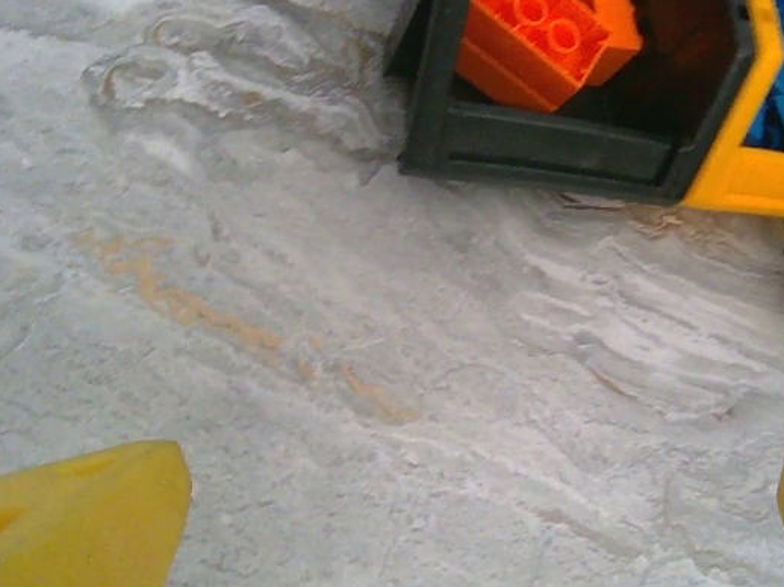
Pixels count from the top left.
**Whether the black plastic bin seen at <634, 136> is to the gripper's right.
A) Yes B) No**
A) Yes

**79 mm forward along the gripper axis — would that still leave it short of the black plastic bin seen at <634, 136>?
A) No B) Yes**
B) Yes

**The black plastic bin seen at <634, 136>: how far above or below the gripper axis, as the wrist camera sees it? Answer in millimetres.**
up by 14 mm

